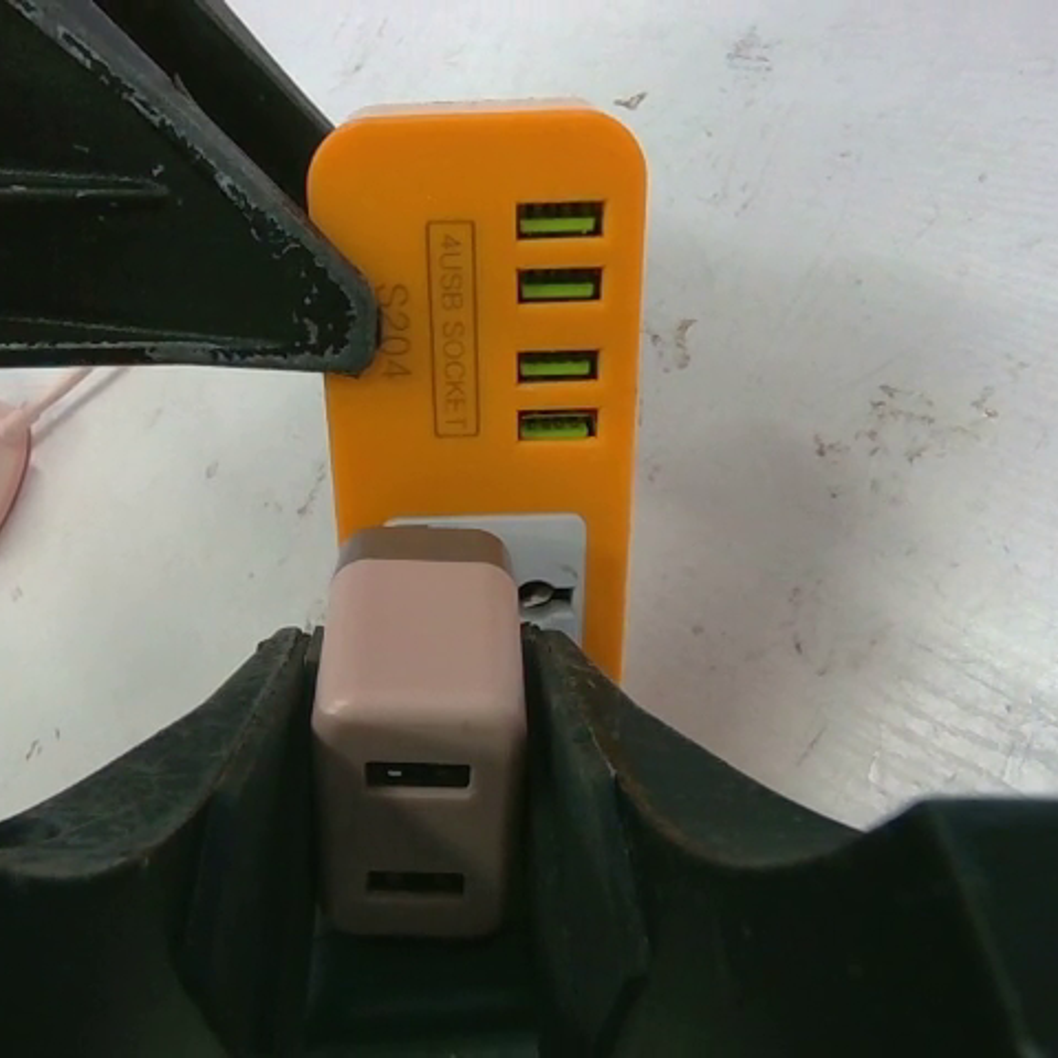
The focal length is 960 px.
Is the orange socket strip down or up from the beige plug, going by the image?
up
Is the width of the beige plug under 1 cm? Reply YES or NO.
NO.
